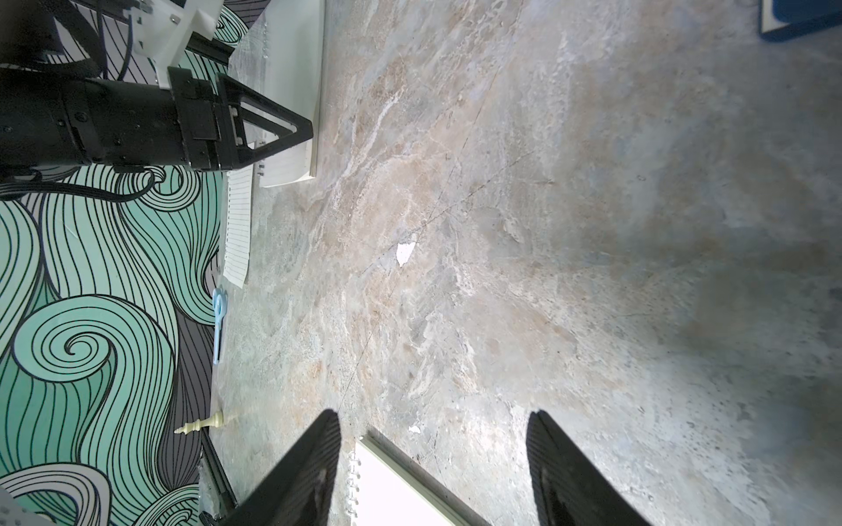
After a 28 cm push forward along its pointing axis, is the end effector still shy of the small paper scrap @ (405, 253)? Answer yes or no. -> no
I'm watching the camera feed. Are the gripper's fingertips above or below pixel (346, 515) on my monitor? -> above
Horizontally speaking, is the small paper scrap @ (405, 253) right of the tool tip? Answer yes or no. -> no
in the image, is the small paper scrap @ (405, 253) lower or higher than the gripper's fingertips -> higher
